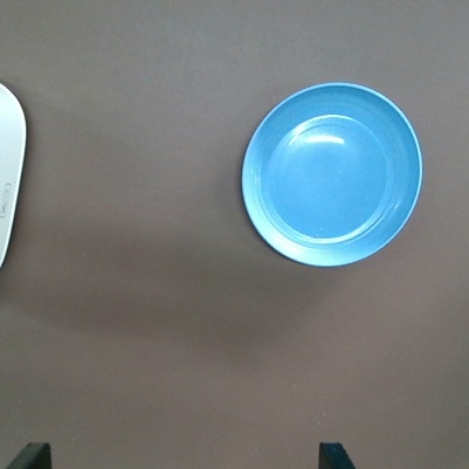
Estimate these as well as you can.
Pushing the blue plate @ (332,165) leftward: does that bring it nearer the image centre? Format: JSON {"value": "yes"}
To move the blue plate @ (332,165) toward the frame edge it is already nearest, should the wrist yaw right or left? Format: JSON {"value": "left"}
